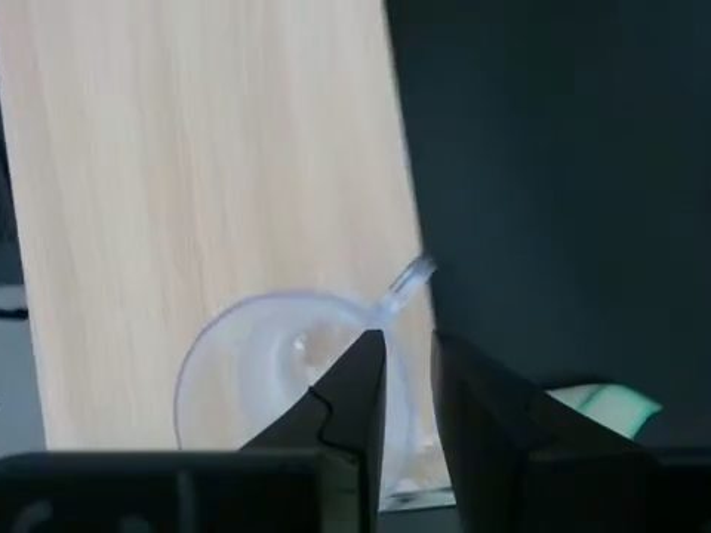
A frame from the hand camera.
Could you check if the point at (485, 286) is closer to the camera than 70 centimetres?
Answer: yes
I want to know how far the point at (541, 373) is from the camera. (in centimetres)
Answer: 35.1 centimetres
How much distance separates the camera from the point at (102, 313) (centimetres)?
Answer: 23.4 centimetres
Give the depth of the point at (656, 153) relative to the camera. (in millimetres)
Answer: 344 millimetres
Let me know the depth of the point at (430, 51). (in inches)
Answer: 14.4 inches
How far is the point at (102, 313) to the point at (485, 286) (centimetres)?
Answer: 25.2 centimetres
